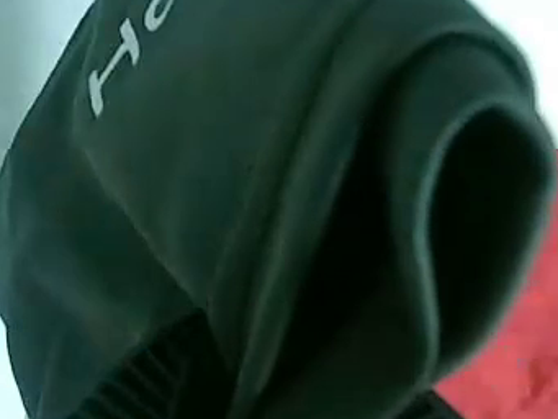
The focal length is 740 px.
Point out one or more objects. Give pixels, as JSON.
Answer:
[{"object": "black shirt", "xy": [251, 162]}]

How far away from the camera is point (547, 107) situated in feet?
1.101

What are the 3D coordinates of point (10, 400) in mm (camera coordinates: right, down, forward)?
(-98, 70, 271)

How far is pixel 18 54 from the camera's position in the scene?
0.267 metres

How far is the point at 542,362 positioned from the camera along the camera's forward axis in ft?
1.098

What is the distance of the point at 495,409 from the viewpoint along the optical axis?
32.6 cm

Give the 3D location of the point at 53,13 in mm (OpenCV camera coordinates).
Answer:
(-81, -70, 270)

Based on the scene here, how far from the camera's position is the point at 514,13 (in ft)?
1.075

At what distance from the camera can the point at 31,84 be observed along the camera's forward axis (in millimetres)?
269

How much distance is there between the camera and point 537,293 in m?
0.333

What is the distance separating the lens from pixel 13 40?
0.267 metres
